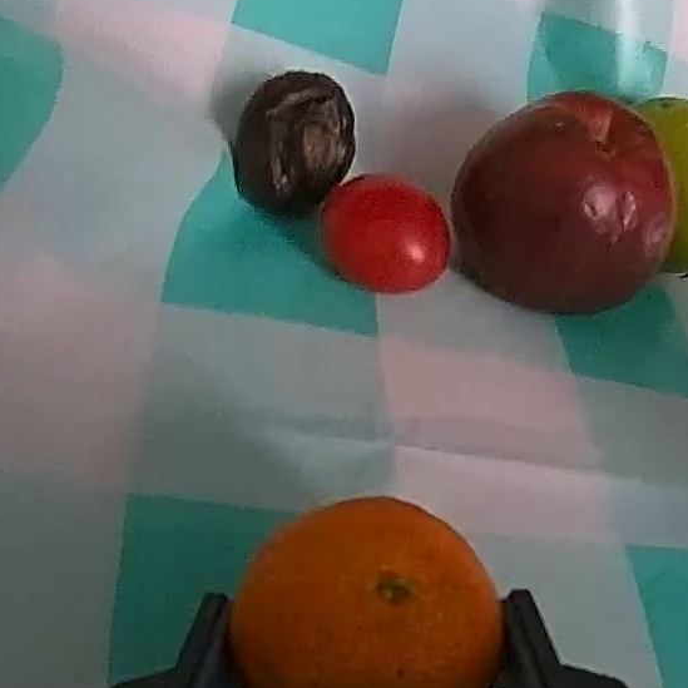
The dark red apple stays put; to reach it, must the mandarin move farther from the camera or closer to it?
Options: closer | farther
=> farther
The dark red apple: which way does the small red tomato at [385, 231] have to move to get there, right or left?
Options: left | right
=> right
To get the dark red apple onto the mandarin, is the required image direction down or up?
Options: down | up
=> down
Determine if the dark red apple sits right or left of the dark wrinkled fruit at [297, 143] in the picture.
Options: right | left
=> right
Going by the photo, to move the dark red apple to where the mandarin is, would you go right or left?
Options: left | right
=> left
Which way does the mandarin need to move relative to the camera to reach the dark wrinkled fruit at [297, 143], farther or closer?
Options: closer | farther
=> farther
Is the mandarin a place that the small red tomato at [385, 231] reaches by moving closer to the camera or farther from the camera?
Options: closer | farther
=> closer
Quick check: is the small red tomato at [385, 231] less than 1.4 centimetres wide?
Options: Yes | No
=> No
